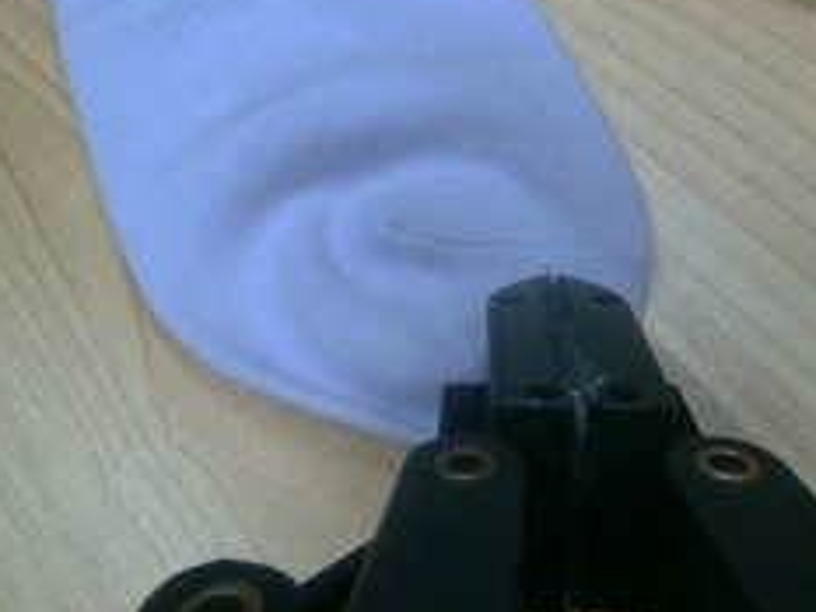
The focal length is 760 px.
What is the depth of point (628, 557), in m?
0.08
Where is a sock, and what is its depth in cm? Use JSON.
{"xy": [330, 117], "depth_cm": 11.3}
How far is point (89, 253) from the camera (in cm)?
12.8
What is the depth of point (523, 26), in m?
0.14
